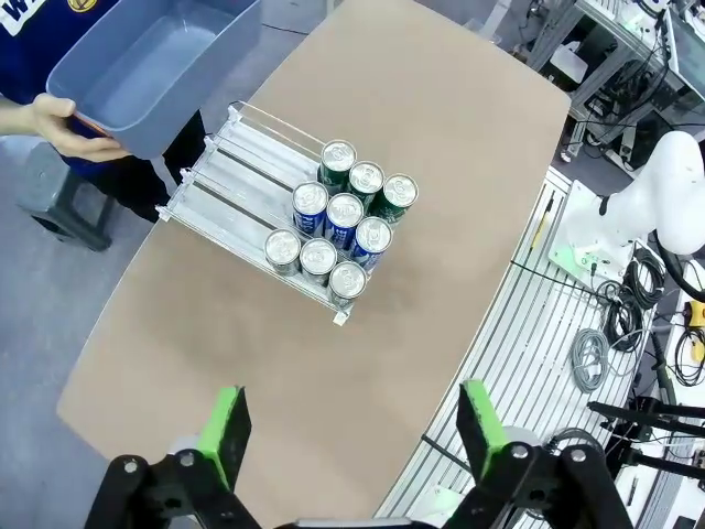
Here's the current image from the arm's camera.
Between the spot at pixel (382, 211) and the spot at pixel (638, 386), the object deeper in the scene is the spot at pixel (638, 386).
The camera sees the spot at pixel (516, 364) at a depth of 81.6 centimetres.
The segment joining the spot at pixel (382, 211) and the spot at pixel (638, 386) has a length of 86.6 centimetres.
